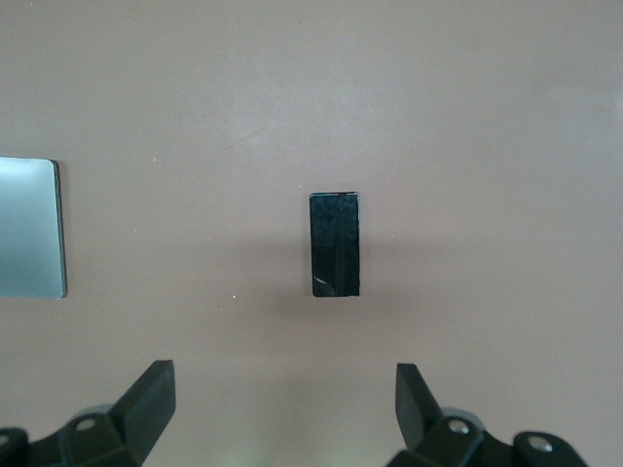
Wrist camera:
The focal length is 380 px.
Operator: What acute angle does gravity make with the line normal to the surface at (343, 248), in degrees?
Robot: 1 deg.
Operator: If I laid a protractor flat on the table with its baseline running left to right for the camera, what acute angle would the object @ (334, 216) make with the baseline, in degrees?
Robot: 89 deg.
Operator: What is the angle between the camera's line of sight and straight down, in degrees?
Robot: 10 deg.
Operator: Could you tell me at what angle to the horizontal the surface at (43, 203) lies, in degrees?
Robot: 2 deg.
